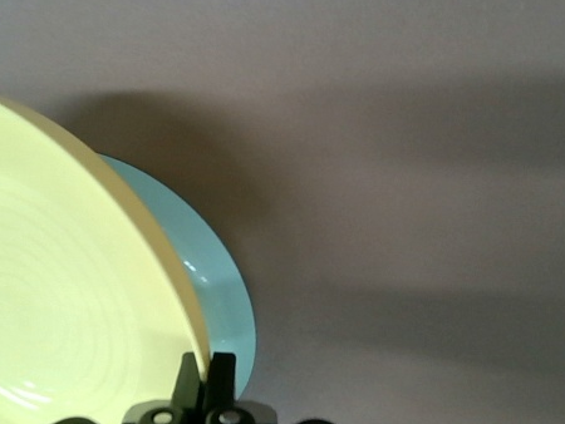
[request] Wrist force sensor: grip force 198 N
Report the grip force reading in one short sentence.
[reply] The grip force reads 198 N.
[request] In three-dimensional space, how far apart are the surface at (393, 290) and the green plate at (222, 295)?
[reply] 0.078 meters
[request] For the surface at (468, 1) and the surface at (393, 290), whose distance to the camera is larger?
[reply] the surface at (393, 290)
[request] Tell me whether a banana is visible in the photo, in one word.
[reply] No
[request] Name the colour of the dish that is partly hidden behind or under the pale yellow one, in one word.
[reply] Blue
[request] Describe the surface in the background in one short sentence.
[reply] It is a plain grey surface with soft shadows across it.
